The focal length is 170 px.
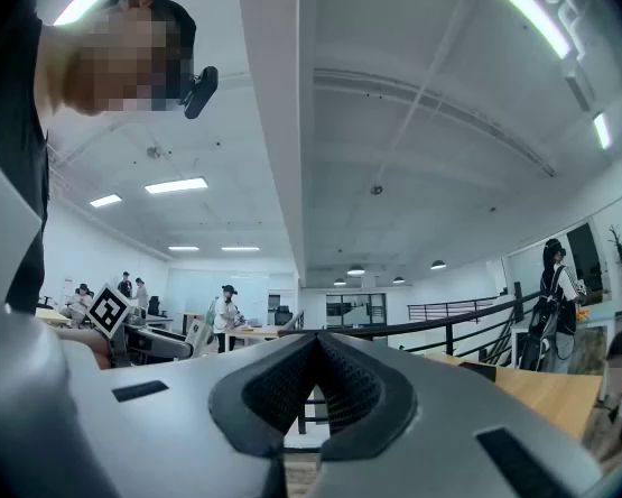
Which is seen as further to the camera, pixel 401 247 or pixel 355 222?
pixel 401 247

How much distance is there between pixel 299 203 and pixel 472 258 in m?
6.487

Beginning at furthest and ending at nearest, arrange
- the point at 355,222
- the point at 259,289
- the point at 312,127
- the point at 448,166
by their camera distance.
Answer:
1. the point at 259,289
2. the point at 355,222
3. the point at 448,166
4. the point at 312,127

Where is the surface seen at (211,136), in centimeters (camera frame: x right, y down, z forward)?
(-164.4, -184.2, 226.2)

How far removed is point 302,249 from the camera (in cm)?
297.1

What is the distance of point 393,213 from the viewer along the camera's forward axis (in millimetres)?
4251

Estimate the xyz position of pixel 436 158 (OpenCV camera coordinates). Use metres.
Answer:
(2.308, -1.681, 2.470)

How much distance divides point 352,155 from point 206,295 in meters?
6.360

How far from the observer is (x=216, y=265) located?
19.808ft

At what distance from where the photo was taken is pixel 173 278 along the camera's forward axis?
5702 mm

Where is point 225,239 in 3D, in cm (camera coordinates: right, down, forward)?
(-327.9, -36.8, 615.5)

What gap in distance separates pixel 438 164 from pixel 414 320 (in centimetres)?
679.9

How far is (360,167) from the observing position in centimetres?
292.7

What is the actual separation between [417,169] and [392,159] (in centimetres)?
62.9

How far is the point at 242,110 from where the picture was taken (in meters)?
1.929

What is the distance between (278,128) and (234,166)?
261.6 cm

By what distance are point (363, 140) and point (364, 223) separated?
2718 mm

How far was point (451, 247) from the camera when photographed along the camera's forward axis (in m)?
5.380

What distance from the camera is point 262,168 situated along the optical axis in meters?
3.077

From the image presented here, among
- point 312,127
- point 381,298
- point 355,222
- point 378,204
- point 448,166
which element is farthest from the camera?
point 381,298

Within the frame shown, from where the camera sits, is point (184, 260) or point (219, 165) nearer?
point (219, 165)

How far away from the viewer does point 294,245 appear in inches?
108.46
